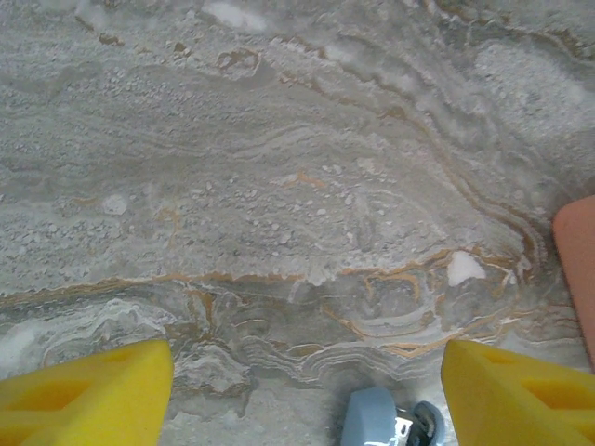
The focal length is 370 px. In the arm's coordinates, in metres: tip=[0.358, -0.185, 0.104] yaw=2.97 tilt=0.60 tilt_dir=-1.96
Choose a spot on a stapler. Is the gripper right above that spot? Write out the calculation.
Stapler: pixel (381, 426)
Where the gripper would land: (281, 319)
Error right in the image ~ 0.041 m
Error up in the image ~ -0.044 m
Image right, in the arm's axes = (cos(yaw), sin(yaw)) = (cos(2.97), sin(2.97)) = (-0.985, 0.171)
Image up, in the arm's axes = (-sin(yaw), cos(yaw)) = (-0.171, -0.985)
Move = error right * image right + error up * image up = 0.041 * (-0.985, 0.171) + (-0.044) * (-0.171, -0.985) = (-0.033, 0.050) m
Goal = tip + move = (0.358, -0.185) + (-0.033, 0.050) = (0.325, -0.135) m
Length of the move = sqrt((-0.033)**2 + 0.050**2) = 0.060 m
Lined up (within 0.02 m)? 0.060 >= 0.02, so no
